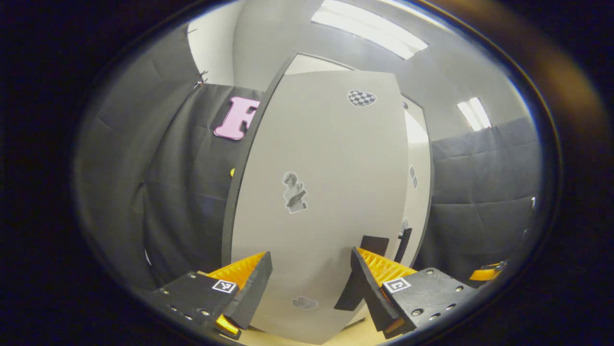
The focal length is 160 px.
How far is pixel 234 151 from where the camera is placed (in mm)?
778

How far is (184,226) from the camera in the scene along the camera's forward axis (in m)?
0.597

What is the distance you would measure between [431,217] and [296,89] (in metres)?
1.345

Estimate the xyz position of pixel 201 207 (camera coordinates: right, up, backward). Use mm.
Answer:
(-562, -201, -659)

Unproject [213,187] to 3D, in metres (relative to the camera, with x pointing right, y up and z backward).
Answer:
(-0.499, -0.076, -0.703)

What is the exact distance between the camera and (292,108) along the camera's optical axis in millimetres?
278

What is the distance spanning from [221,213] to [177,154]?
46.8cm

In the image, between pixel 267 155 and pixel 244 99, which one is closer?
pixel 267 155

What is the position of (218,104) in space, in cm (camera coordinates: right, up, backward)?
(-57.7, 51.6, -77.7)

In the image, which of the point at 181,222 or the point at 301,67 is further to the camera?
the point at 181,222

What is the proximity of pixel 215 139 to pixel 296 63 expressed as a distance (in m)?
0.659

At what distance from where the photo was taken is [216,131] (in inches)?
29.66

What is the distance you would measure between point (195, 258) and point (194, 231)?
214mm

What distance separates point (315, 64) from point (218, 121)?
69.9 centimetres

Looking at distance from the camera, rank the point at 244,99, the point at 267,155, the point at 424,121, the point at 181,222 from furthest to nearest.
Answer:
the point at 244,99 → the point at 181,222 → the point at 424,121 → the point at 267,155

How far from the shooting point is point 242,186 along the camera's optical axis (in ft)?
0.881

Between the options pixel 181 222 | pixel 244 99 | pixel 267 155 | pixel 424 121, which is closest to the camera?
pixel 267 155

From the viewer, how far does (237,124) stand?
0.803 metres

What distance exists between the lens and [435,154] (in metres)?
0.964

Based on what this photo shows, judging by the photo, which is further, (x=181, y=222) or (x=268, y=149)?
(x=181, y=222)

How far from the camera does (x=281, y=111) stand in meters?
0.285

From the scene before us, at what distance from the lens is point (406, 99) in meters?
0.421

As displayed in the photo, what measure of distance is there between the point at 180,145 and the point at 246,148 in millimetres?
725
